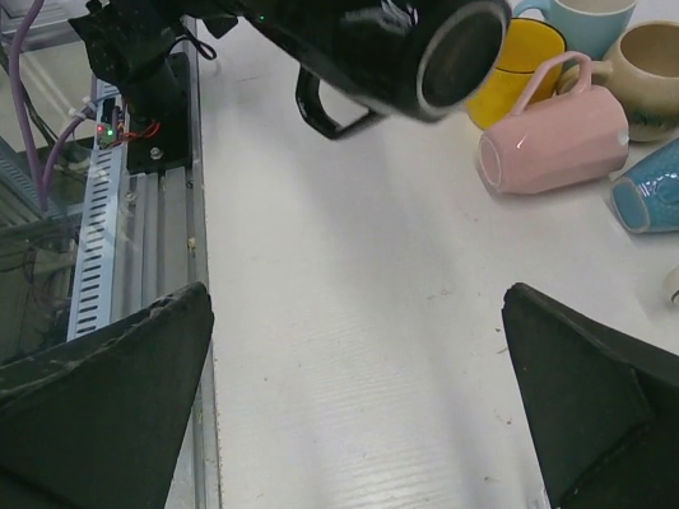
Q1. In gripper-forward terms, how far away is the pink mug from the tips? Tell me briefly.
A1. The pink mug: 24.6 centimeters.

Q2. For the next grasp on the pink mug, shift left or shift right? Tell me briefly.
A2. Pretty sure it's right.

